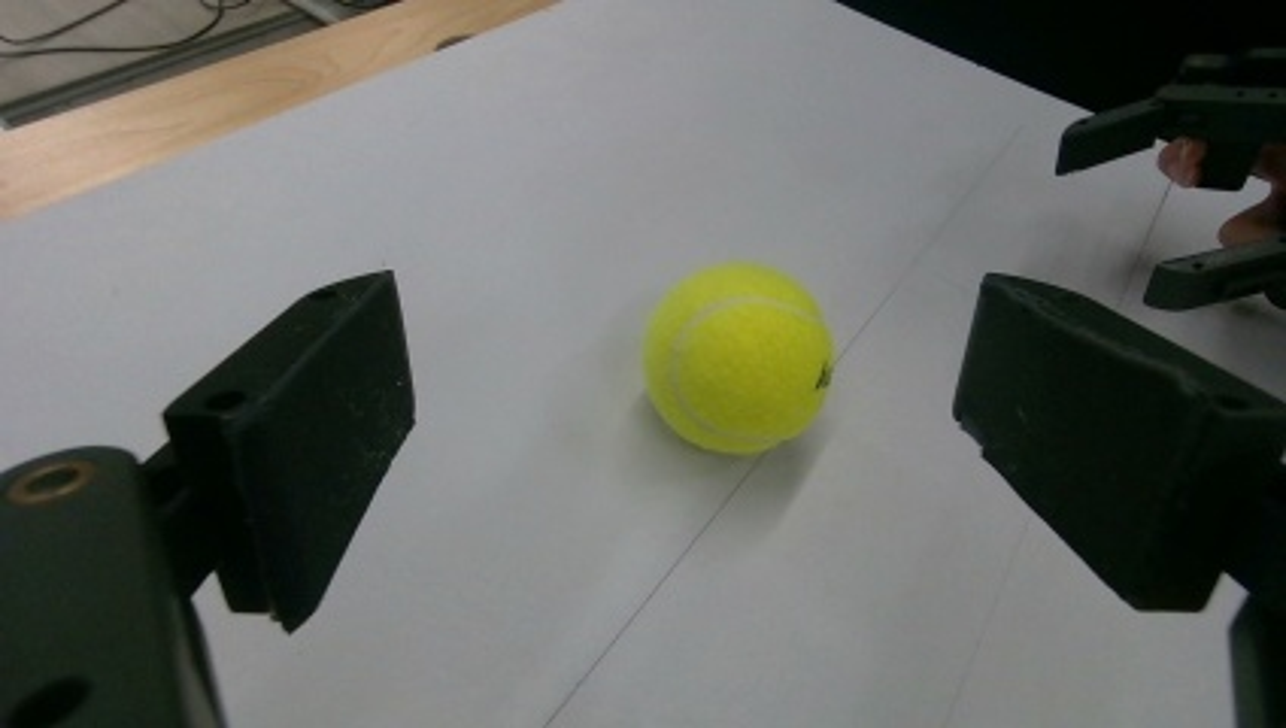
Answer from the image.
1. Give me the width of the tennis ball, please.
Around 0.061 m across.
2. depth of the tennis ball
About 0.203 m.
